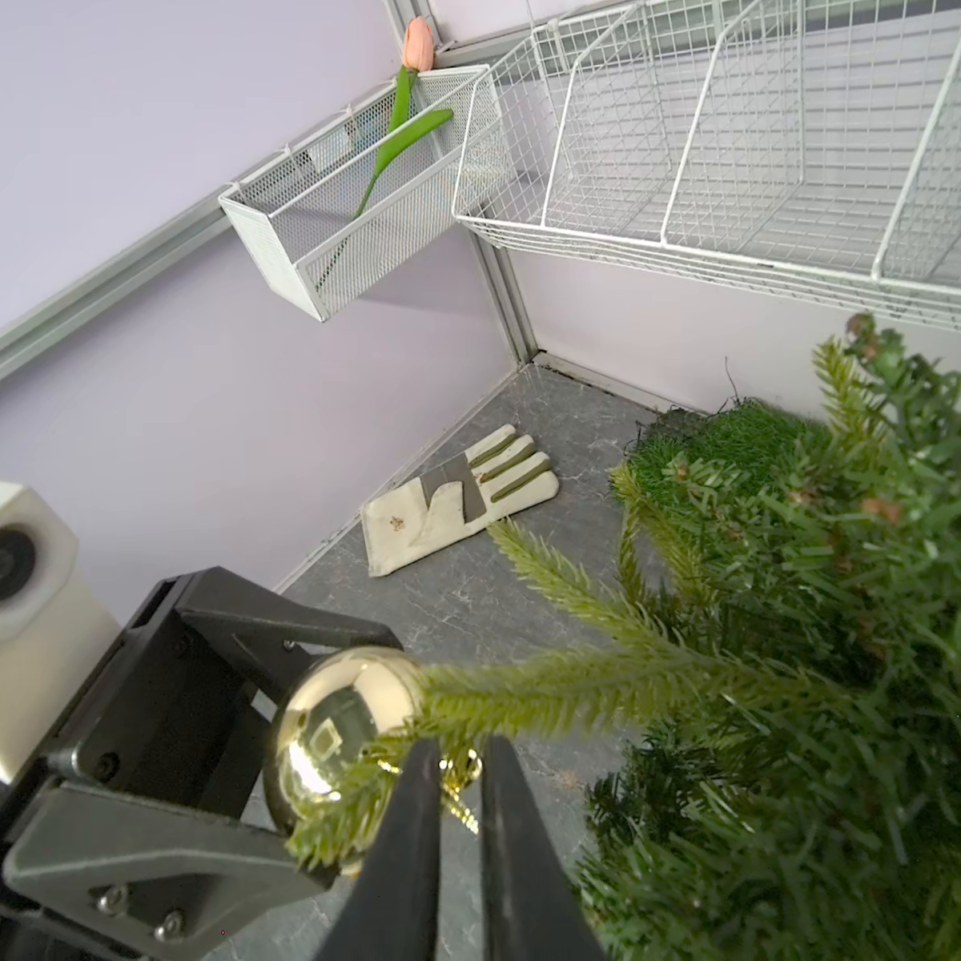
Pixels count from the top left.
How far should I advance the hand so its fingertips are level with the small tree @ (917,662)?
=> 1.1 in.
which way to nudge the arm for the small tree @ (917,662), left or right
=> Right.
